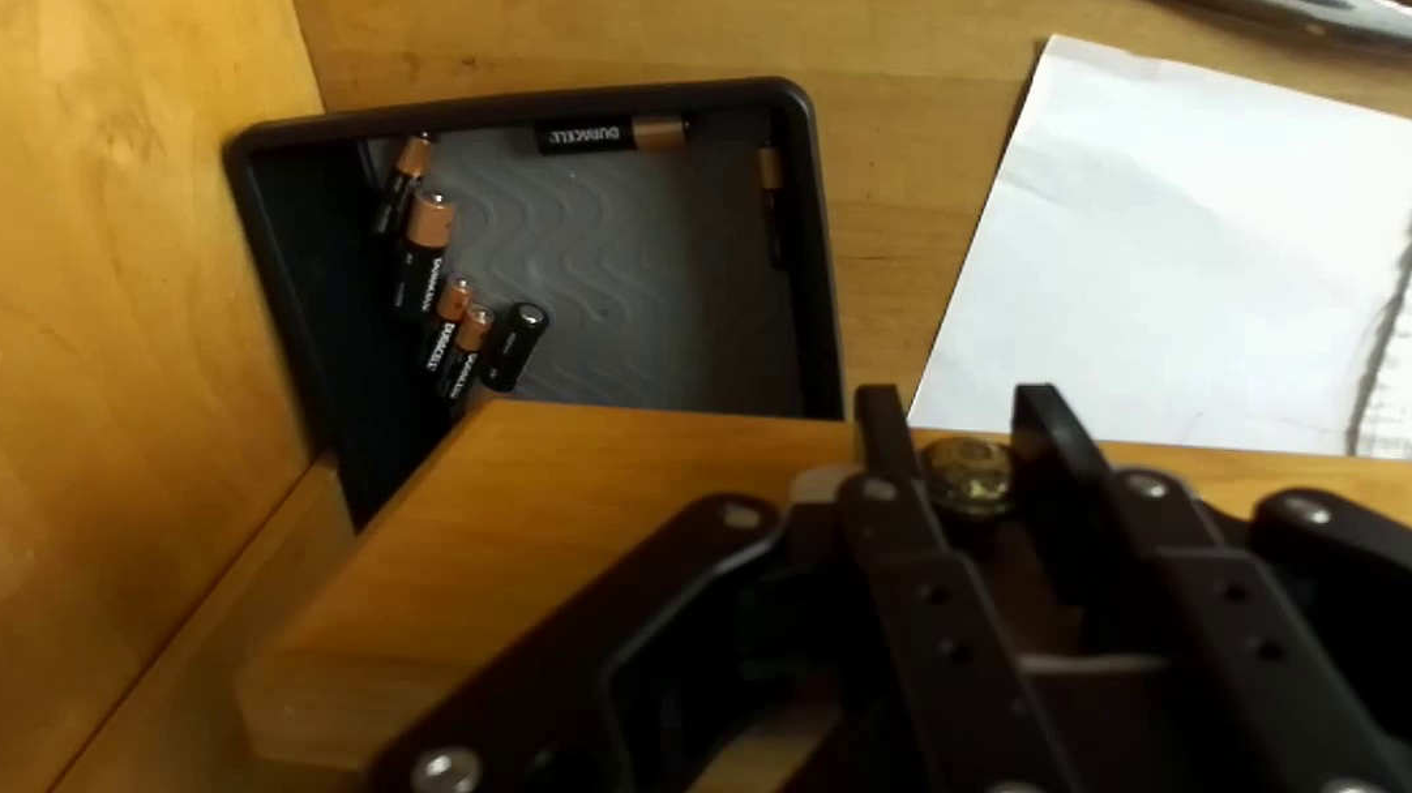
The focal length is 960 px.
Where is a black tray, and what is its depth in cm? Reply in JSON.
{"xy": [525, 101], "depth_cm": 26.0}
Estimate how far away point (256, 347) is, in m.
0.295
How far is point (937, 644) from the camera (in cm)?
9.0
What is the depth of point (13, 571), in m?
0.216
